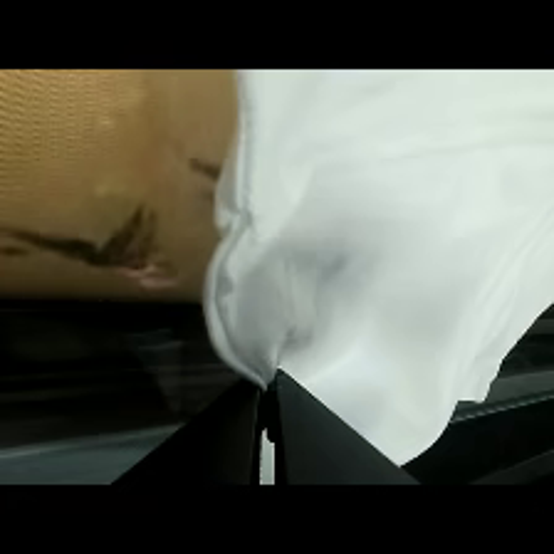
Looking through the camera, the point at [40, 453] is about 163mm away.
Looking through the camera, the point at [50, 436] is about 161mm away.
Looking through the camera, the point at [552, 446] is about 385mm away.
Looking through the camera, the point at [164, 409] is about 182mm away.
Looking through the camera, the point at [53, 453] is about 165mm away.
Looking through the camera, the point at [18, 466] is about 160mm away.
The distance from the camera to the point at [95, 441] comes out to 171mm.
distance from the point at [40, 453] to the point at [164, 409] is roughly 37mm
